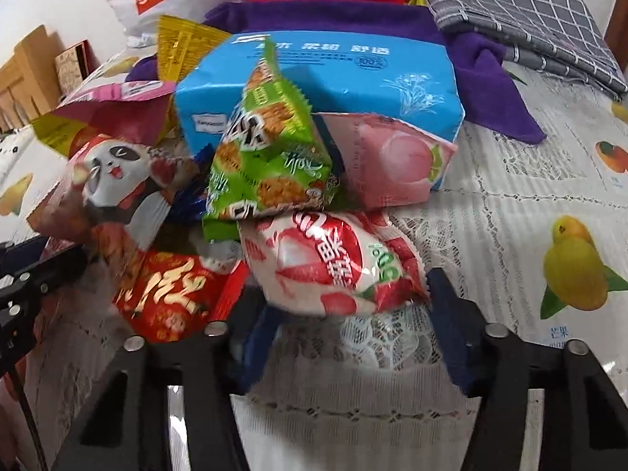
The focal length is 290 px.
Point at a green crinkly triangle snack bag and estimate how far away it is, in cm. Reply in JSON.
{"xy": [266, 146], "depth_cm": 9.4}
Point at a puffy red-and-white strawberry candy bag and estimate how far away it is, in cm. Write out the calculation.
Location: (332, 264)
Opposite edges: (332, 315), (333, 213)
Size in pixels = sqrt((333 - 332)^2 + (315 - 213)^2) = 102 px
Real size ≈ 3.6 cm
Distance from the camera = focal length * real size / size in pixels = 290 * 3.6 / 102 = 10.2 cm
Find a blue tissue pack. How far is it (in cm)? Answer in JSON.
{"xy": [323, 89], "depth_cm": 12.8}
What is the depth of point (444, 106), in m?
0.125
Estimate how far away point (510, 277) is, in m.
0.127
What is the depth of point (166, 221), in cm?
13.1
